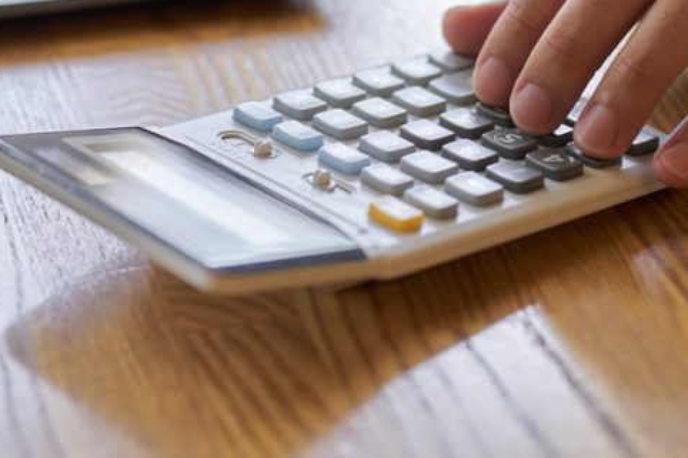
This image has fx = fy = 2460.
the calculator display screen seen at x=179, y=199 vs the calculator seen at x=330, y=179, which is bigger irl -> The calculator.
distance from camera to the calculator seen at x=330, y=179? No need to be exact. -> 62 cm.
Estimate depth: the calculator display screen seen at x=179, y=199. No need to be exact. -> 61 cm.
